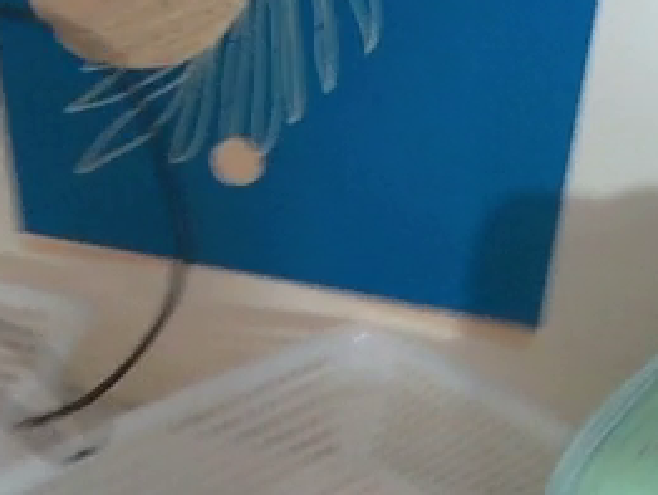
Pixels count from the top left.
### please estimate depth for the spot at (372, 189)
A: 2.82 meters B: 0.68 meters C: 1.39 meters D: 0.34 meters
B: 0.68 meters

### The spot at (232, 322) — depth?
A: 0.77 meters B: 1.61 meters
A: 0.77 meters

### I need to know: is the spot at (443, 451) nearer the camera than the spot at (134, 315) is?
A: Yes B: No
A: Yes

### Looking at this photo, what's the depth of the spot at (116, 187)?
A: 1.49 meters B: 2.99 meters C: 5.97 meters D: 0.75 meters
D: 0.75 meters

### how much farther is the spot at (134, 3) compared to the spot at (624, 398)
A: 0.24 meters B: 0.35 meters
A: 0.24 meters

